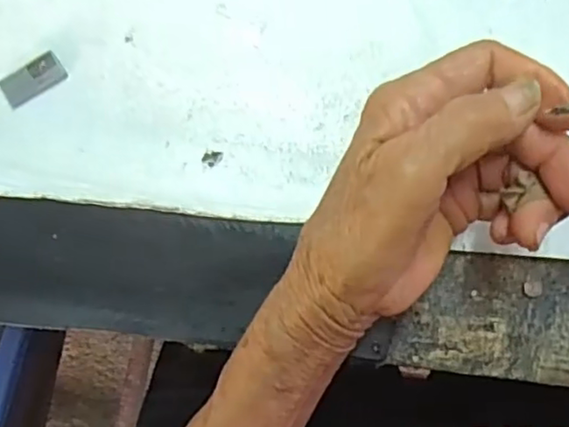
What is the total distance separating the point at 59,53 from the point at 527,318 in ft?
0.781

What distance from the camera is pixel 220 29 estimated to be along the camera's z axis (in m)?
0.291

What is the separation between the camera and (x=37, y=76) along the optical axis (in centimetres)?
28.3

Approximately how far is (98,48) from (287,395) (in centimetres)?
17.5

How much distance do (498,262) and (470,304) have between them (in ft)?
0.072

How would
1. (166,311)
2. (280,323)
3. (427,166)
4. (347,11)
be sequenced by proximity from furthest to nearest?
(347,11), (166,311), (280,323), (427,166)

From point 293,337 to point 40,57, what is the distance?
0.171 metres

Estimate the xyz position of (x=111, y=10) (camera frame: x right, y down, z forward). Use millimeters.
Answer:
(-79, -92, 290)

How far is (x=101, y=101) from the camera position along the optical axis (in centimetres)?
28.5

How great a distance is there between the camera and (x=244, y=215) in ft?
0.873

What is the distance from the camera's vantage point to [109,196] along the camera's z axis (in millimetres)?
266

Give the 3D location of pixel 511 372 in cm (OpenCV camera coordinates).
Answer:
(9.8, 6.8, 27.2)

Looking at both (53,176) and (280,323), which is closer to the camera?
(280,323)

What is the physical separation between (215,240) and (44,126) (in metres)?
0.093

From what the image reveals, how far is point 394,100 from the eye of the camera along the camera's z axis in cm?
21.4

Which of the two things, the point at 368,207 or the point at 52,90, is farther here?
the point at 52,90

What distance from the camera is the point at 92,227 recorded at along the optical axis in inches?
10.36

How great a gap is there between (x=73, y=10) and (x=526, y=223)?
8.50 inches

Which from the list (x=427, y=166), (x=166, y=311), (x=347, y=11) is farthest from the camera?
(x=347, y=11)

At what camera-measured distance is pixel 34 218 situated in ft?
0.864

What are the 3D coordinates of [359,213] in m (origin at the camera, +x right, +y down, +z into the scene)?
(0.024, 0.000, 0.201)

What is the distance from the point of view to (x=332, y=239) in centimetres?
20.7
